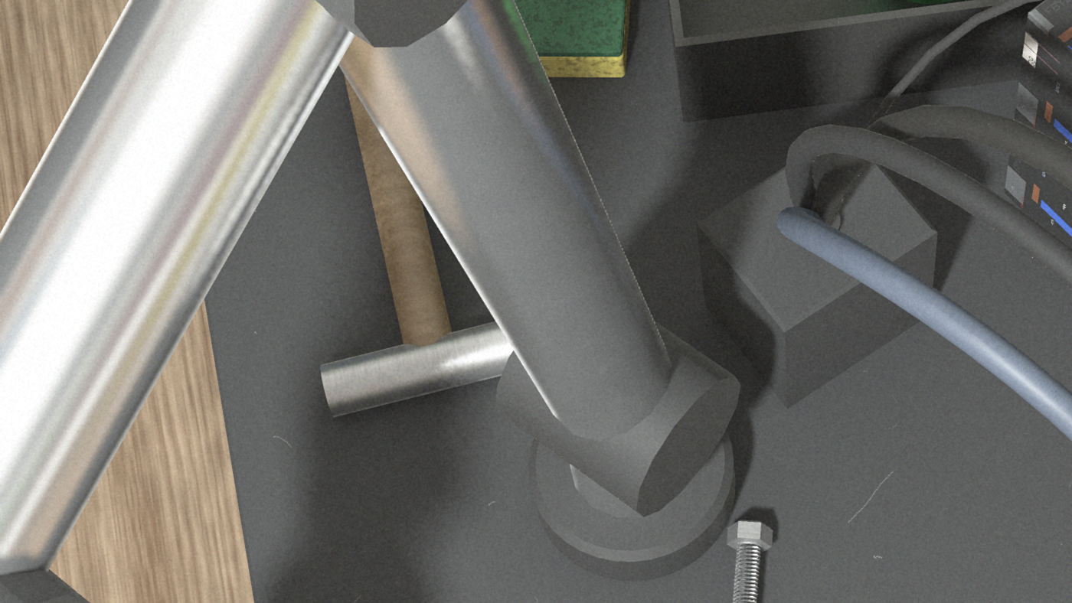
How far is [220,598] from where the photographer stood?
214.6 cm

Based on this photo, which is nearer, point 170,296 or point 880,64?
point 170,296

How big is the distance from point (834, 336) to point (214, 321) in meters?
0.323

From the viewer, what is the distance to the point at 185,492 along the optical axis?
219.4cm

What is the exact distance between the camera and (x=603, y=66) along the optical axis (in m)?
1.308

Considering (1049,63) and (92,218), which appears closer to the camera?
(92,218)

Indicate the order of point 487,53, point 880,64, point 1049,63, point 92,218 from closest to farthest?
1. point 92,218
2. point 487,53
3. point 1049,63
4. point 880,64

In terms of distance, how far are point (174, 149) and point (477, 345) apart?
1.897ft

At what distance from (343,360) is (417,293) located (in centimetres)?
5.0

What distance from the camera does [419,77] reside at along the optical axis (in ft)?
2.416

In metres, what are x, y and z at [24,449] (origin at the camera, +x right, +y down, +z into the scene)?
(-0.139, 0.040, 0.675)

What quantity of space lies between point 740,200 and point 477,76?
1.444 feet

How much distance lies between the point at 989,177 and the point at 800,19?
0.135 meters

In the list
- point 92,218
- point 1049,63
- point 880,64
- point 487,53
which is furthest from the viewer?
point 880,64

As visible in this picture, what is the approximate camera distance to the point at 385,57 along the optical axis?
2.369 ft

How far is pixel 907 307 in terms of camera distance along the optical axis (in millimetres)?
922

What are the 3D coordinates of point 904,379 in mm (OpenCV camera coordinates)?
(182, 39, 1225)

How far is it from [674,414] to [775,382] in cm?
15.6

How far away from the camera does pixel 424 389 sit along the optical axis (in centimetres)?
123.3

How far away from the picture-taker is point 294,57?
2.160ft

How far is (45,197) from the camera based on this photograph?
670 mm

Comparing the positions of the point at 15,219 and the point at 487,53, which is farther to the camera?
the point at 487,53

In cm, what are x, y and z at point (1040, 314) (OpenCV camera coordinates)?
(25.1, 0.6, 123.3)
